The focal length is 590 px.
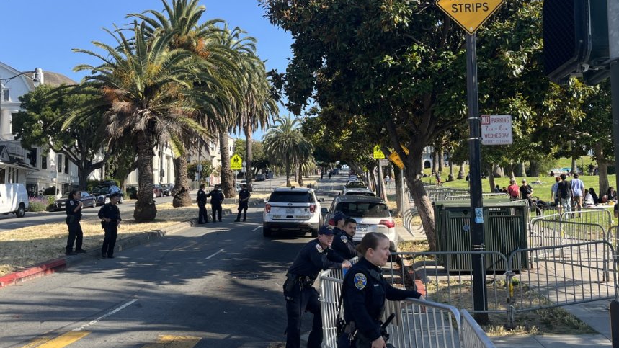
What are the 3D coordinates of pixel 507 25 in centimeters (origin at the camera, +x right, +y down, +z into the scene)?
(407, -305, 1185)

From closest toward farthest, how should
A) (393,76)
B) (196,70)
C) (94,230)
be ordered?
1. (393,76)
2. (94,230)
3. (196,70)

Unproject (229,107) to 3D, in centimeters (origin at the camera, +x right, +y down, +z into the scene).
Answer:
(-438, -365, 3263)

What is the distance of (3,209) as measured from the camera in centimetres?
3448

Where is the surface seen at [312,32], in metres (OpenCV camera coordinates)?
(0.07, -3.32, 13.81)

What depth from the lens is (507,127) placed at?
8148mm

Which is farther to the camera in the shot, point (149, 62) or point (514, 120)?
point (149, 62)

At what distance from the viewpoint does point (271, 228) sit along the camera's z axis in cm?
1922

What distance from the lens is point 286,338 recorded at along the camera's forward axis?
790 cm

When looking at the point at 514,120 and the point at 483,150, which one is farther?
the point at 483,150

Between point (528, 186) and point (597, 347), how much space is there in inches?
912

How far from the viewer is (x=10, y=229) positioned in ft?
80.5

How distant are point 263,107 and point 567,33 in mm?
40113

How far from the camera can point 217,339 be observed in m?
8.01

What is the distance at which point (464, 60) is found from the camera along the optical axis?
11.8m

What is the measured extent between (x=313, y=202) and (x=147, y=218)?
924 centimetres

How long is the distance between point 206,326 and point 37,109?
4918 centimetres

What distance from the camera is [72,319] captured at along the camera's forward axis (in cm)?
909

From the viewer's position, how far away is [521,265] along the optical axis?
1081cm

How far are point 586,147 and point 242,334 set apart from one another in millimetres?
28249

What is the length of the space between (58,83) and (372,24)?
6767 centimetres

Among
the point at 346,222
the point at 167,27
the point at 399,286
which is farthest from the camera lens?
the point at 167,27

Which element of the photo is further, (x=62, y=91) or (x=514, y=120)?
(x=62, y=91)
